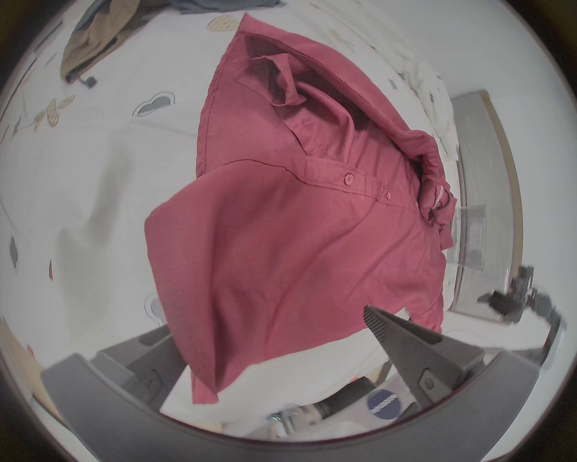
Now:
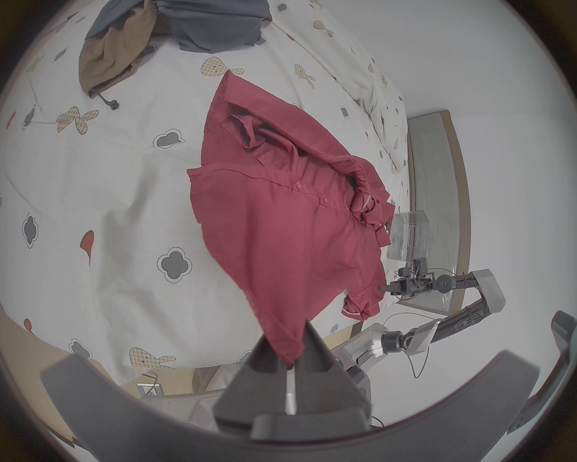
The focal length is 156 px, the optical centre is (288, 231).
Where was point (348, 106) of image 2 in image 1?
[394, 78]
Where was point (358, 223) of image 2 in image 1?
[425, 223]
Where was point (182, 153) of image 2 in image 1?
[170, 120]
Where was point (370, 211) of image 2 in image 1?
[444, 207]
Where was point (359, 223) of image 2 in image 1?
[426, 224]
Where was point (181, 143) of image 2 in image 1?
[171, 106]
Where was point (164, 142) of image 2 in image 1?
[147, 109]
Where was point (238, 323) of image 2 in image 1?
[275, 376]
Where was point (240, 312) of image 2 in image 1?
[279, 364]
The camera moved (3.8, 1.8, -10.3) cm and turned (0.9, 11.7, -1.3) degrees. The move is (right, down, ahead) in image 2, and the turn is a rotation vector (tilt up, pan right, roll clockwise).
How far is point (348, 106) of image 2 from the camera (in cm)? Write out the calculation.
Match in image 1: (394, 78)
Lens distortion: too large to triangulate
Estimated depth ~ 43.6 cm
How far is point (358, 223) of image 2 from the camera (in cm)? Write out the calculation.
Match in image 1: (425, 223)
Lens distortion: too large to triangulate
Estimated depth ~ 43.0 cm
